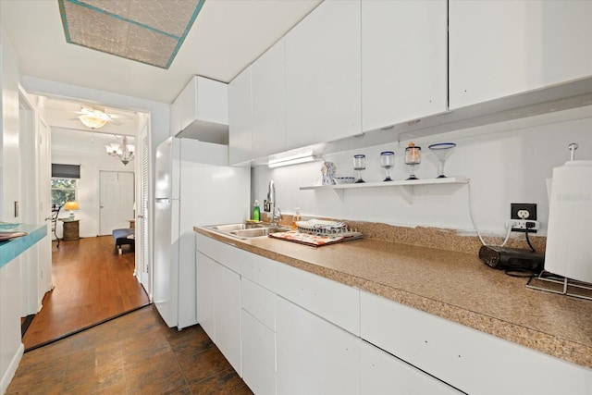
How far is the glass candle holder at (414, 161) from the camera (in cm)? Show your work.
Endpoints: (413, 142), (413, 180)
Real size ≈ 18.5 cm
Apparent size = 180 − 142 = 38 px
Focal length ≈ 260 px
Depth = focal length × real size / apparent size = 260 × 18.5 / 38 = 126.6 cm
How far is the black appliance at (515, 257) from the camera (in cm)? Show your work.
Endpoints: (478, 255), (543, 262)
Real size ≈ 22.5 cm
Apparent size = √((543 − 478)² + (262 − 255)²) = 65 px
Depth = focal length × real size / apparent size = 260 × 22.5 / 65 = 90.0 cm
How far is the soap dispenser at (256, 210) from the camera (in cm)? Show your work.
Endpoints: (256, 199), (256, 221)
Real size ≈ 20.6 cm
Apparent size = 221 − 199 = 22 px
Depth = focal length × real size / apparent size = 260 × 20.6 / 22 = 243.5 cm
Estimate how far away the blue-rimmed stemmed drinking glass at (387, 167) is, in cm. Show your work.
Endpoints: (387, 150), (387, 181)
Real size ≈ 16.4 cm
Apparent size = 181 − 150 = 31 px
Depth = focal length × real size / apparent size = 260 × 16.4 / 31 = 137.5 cm
